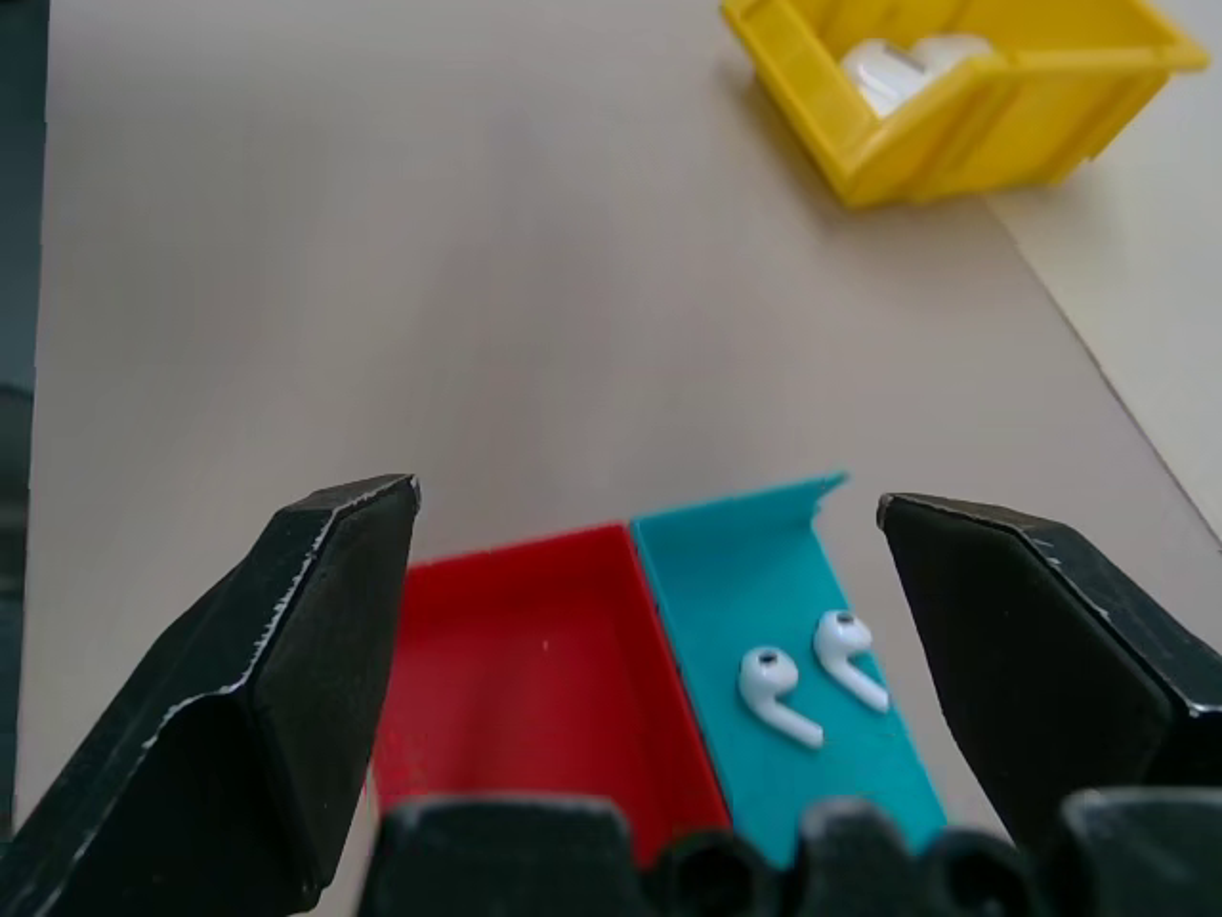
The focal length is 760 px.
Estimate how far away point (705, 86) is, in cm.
34.2
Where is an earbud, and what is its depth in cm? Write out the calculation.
Pixel: (770, 673)
Edges: (756, 650), (792, 738)
Size in pixels = sqrt((792 - 756)**2 + (738 - 650)**2) = 95 px
Real size ~ 2.4 cm
Depth = focal length * real size / size in pixels = 760 * 2.4 / 95 = 19.2 cm
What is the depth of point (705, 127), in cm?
32.8
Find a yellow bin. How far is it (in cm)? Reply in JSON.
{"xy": [1028, 109], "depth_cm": 29.5}
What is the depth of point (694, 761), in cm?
17.3
